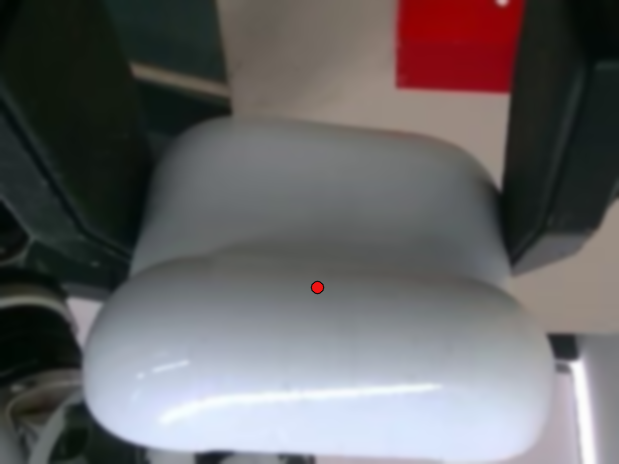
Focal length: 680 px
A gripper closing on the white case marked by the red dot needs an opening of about 0.044 m.
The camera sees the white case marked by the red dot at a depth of 0.075 m.
